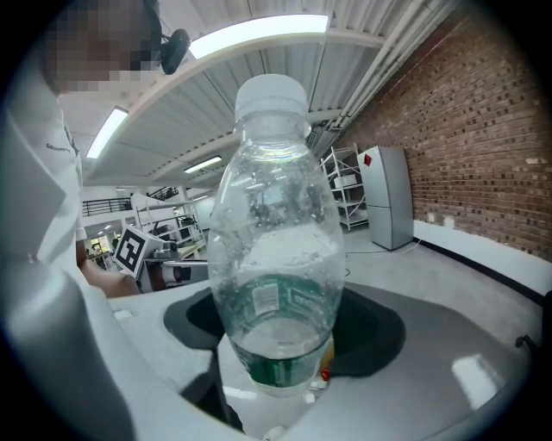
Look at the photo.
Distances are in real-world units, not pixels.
The direct distance between the spot at pixel column 385, row 189 and the spot at pixel column 366, row 225 works out to 5 feet.
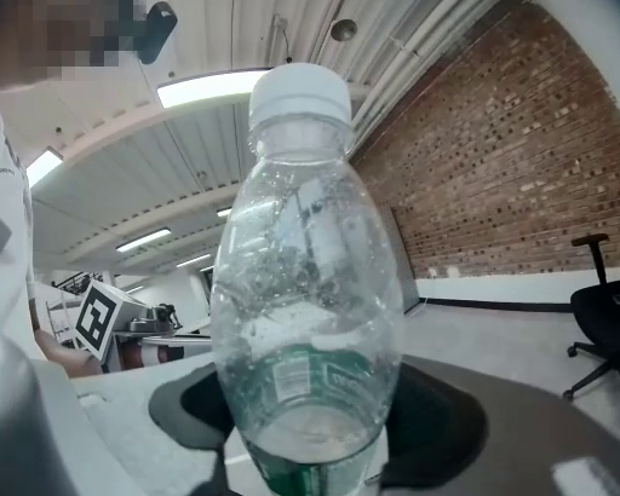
The direct distance between the bottle at pixel column 304, row 284 and the spot at pixel column 454, row 220 works out to 7 feet.
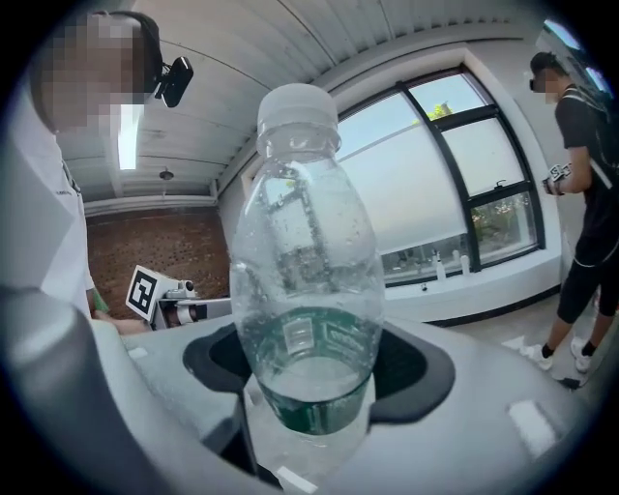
The direct distance between the spot at pixel column 408, row 289 and the spot at pixel column 191, row 202 works out to 11 feet.
